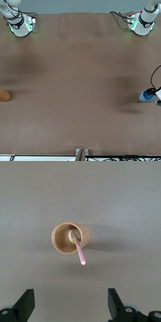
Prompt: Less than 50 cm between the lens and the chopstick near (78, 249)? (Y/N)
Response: Y.

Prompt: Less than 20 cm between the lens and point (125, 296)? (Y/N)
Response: N.

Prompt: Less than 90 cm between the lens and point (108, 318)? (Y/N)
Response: Y.

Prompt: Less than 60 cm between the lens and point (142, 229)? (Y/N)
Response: Y.

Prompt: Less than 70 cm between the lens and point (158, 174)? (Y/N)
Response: Y.

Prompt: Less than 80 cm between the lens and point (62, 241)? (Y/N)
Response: Y.

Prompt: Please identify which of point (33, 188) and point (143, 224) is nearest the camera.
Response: Point (143, 224).

